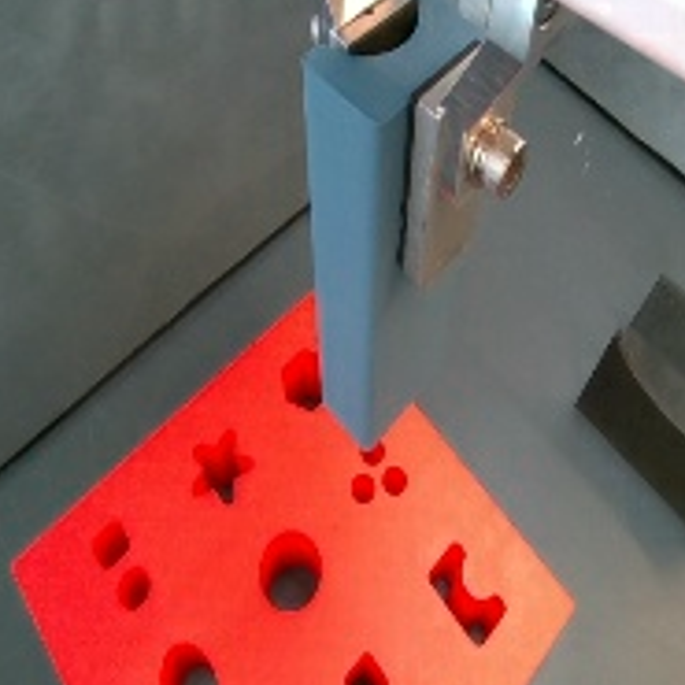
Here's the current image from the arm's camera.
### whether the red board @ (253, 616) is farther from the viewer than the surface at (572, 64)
No.

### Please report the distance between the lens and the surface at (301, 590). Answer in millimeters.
372 mm.

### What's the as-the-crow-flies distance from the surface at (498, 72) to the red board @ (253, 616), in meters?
About 0.27 m.

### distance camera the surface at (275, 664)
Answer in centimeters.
Approximately 31 cm.

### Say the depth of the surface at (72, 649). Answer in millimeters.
315 mm or so.

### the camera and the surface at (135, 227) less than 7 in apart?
No.

